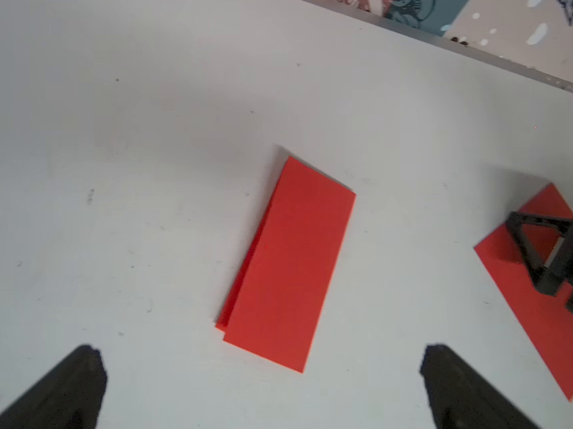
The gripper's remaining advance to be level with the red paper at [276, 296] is 5.1 in.
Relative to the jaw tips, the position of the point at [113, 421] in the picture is lower.
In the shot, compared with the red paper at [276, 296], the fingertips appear lower.
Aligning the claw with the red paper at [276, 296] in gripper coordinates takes 0.3 in right and 4.4 in down.
